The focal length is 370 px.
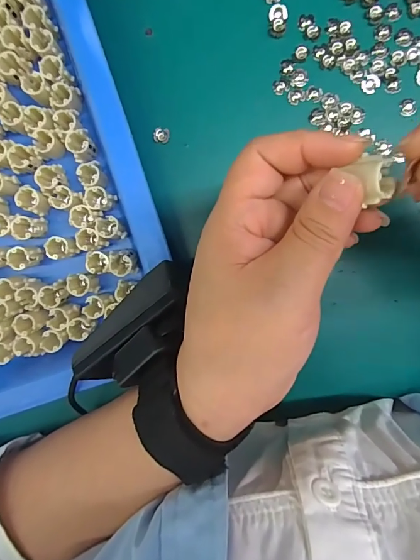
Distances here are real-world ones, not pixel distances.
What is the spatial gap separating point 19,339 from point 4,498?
8.6cm

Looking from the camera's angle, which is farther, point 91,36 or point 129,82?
point 129,82

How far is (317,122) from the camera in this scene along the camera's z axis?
0.757 feet

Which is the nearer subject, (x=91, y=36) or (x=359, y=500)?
(x=359, y=500)

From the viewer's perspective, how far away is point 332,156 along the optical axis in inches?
5.43

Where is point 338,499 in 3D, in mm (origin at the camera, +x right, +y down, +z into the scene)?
(51, 86, 150)

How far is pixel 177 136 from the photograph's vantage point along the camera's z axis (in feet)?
0.786

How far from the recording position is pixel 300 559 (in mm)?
136

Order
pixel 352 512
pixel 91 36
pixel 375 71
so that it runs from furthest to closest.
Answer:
pixel 375 71 > pixel 91 36 > pixel 352 512

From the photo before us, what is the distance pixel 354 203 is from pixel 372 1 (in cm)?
17.2

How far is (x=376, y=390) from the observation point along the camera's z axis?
24.5 centimetres

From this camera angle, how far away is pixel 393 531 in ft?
0.470

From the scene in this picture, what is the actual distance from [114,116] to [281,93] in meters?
0.107

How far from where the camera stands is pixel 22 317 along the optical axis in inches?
9.31

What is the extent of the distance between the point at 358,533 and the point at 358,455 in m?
0.038

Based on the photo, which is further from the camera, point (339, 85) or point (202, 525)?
point (339, 85)

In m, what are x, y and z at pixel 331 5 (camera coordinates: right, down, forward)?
(0.076, -0.173, 0.223)

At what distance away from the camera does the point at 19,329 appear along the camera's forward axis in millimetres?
237

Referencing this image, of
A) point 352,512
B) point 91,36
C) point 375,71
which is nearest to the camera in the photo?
point 352,512

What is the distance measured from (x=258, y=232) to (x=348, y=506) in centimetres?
11.3

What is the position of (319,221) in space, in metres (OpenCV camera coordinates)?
(0.042, -0.023, 0.140)

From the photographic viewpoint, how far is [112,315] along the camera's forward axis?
0.637 feet
